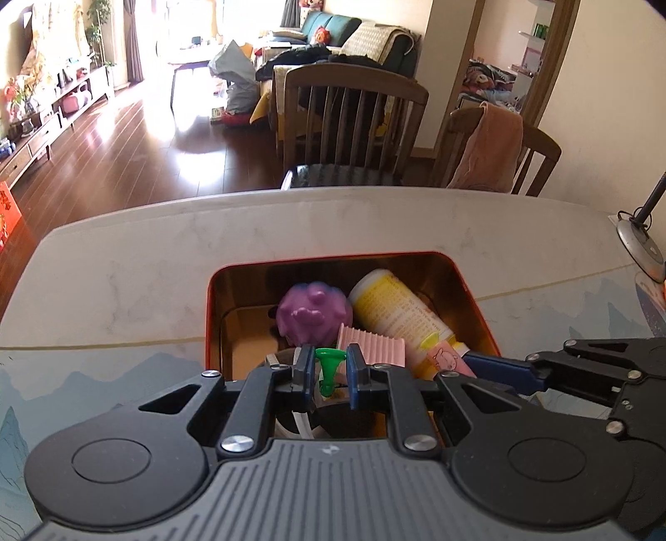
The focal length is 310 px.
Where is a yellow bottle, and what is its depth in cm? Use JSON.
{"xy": [399, 310], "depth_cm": 20.4}
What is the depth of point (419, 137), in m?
1.89
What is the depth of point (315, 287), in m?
0.20
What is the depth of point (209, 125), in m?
2.15
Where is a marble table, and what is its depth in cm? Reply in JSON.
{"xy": [145, 271], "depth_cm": 26.2}
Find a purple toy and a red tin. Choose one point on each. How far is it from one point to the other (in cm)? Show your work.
Purple toy: at (312, 310), depth ≈ 19.1 cm
Red tin: at (465, 291), depth ≈ 20.9 cm
Offset across the image ≈ 10.9 cm
Depth offset = 20.9 − 19.1 = 1.8 cm
Distance = √(offset across the image² + depth offset²) = √(10.9² + 1.8²) = 11.0 cm
